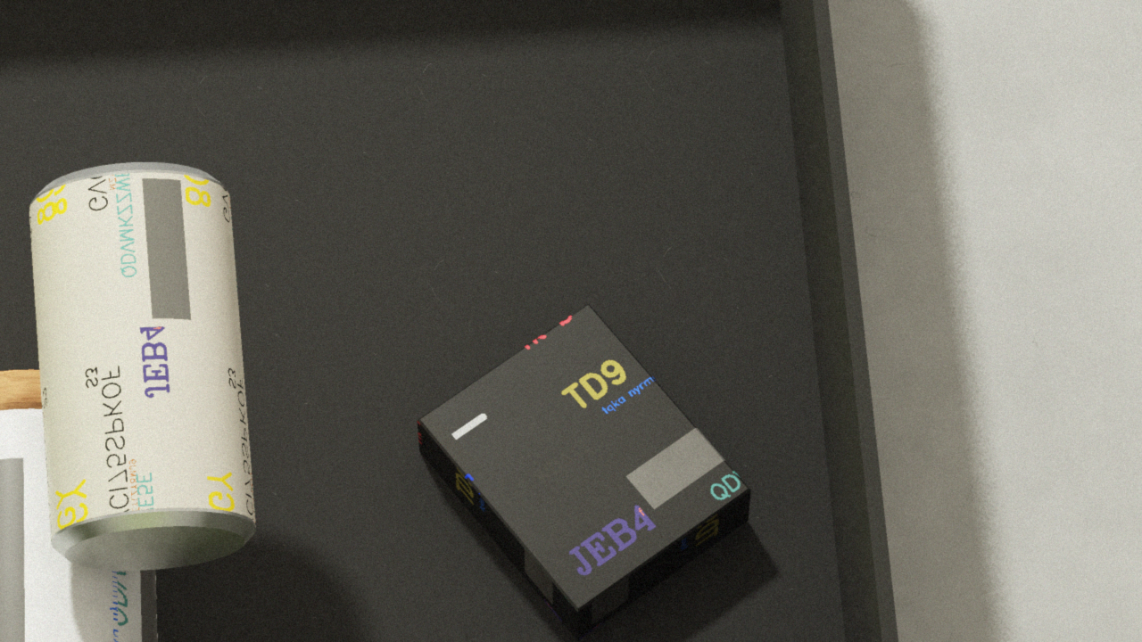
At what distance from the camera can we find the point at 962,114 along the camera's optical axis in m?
1.57

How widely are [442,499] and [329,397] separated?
57 millimetres

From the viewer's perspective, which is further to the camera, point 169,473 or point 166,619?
point 166,619

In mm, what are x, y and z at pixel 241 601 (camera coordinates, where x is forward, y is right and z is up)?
(1477, -114, -97)

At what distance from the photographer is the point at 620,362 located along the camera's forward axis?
1.49 m

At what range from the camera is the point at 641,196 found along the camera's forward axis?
1551 mm

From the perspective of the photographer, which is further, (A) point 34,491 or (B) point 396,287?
(B) point 396,287

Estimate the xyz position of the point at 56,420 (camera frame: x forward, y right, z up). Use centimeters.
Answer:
(136.7, -16.5, -3.2)

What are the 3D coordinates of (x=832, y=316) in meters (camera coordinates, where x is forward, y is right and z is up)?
(1.446, 0.089, 0.001)

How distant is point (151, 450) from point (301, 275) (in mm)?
197

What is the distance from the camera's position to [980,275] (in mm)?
1539

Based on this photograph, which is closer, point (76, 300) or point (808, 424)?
point (76, 300)

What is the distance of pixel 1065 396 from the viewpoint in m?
1.52

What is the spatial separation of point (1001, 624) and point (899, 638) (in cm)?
3.6

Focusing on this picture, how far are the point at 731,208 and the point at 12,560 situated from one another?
31.2 centimetres

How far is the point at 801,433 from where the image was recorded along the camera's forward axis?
59.32 inches

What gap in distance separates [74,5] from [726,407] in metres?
0.29

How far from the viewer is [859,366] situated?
4.554 ft

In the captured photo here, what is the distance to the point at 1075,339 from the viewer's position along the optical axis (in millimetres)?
1527

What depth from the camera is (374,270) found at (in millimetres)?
1537

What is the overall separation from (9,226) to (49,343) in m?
0.18
